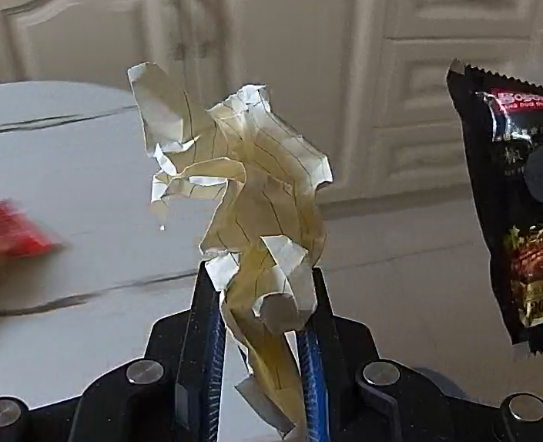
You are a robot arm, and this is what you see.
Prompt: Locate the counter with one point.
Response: <71, 176>

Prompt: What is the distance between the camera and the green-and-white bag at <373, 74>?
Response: No green-and-white bag in view

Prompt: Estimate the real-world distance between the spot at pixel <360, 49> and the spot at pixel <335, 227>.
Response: About 466 millimeters

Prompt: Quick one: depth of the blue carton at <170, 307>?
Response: Can't see any blue carton

